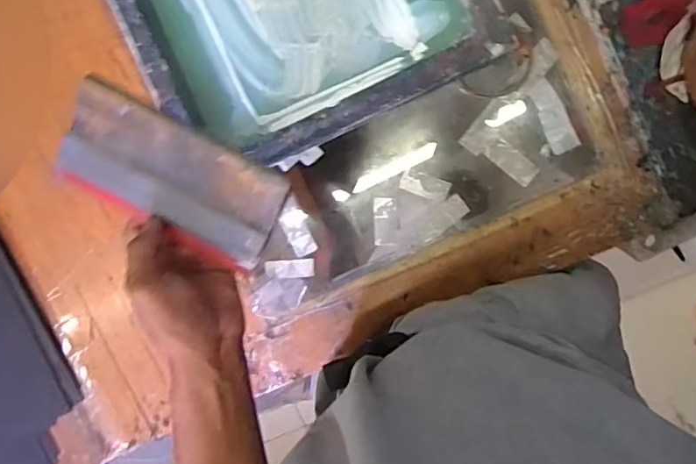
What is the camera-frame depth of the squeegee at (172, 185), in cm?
41.4
